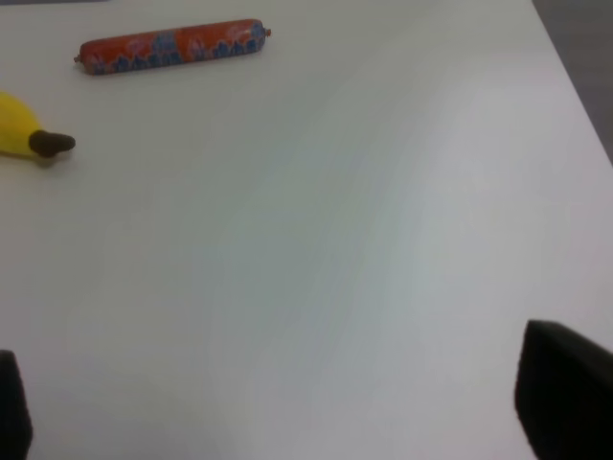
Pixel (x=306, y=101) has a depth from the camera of 57.5 centimetres.
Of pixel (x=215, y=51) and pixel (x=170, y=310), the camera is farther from pixel (x=215, y=51).
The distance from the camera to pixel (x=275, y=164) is 51.3 centimetres.
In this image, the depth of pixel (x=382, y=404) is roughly 37.9 centimetres.
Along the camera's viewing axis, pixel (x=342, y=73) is 60.6 centimetres out.
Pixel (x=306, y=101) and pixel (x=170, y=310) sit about 26.1 centimetres from each other.
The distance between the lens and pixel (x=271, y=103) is 57.2 centimetres.
